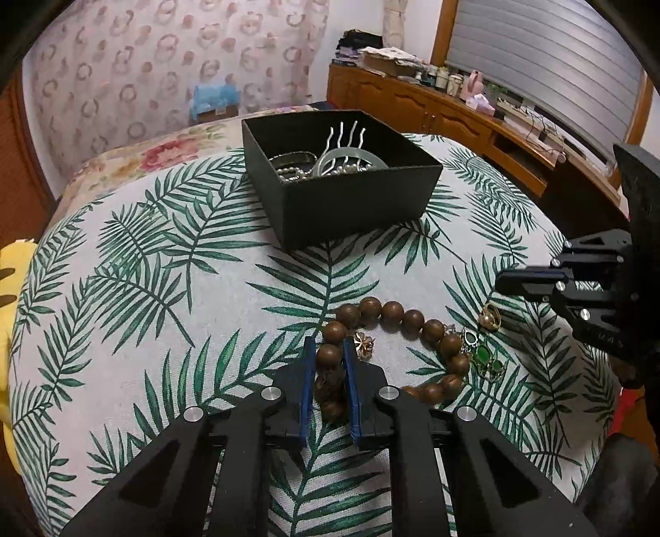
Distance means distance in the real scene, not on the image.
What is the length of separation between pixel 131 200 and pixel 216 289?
6.53 inches

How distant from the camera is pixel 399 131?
1.383m

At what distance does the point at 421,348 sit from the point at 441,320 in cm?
2.7

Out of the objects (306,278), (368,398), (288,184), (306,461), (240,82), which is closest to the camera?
(368,398)

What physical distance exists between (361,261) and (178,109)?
2013 millimetres

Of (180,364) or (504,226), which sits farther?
(504,226)

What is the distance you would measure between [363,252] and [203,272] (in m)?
0.112

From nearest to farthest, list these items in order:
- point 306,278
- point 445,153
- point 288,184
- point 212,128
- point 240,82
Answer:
1. point 288,184
2. point 306,278
3. point 445,153
4. point 212,128
5. point 240,82

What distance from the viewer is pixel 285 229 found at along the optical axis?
0.152 metres

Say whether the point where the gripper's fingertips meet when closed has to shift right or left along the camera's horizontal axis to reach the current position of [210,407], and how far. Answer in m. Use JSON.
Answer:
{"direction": "left", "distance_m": 0.061}

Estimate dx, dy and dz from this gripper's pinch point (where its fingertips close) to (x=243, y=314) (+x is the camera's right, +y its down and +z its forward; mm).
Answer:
(-50, -16, 11)

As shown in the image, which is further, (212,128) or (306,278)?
(212,128)

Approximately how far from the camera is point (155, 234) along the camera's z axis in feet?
0.556

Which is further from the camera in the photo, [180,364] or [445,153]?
[445,153]

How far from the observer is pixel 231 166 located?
232 mm

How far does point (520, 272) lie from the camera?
13.5 cm

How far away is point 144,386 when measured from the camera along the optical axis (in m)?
0.105

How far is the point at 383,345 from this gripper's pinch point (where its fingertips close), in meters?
0.032

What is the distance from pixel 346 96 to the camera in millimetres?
1615

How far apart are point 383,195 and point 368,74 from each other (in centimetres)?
184.2

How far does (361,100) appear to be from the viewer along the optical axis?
1519mm

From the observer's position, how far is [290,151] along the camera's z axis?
0.225 metres

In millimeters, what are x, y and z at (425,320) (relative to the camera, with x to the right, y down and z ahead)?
(57, 24, 145)

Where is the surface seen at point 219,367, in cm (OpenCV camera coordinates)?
(-5.9, 4.6, 12.1)

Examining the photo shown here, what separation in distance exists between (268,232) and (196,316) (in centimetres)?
8.0

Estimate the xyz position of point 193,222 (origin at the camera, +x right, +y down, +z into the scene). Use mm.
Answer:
(-110, -48, 180)

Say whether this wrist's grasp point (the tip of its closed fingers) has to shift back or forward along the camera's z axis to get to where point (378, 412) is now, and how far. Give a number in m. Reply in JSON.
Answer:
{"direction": "back", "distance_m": 0.058}
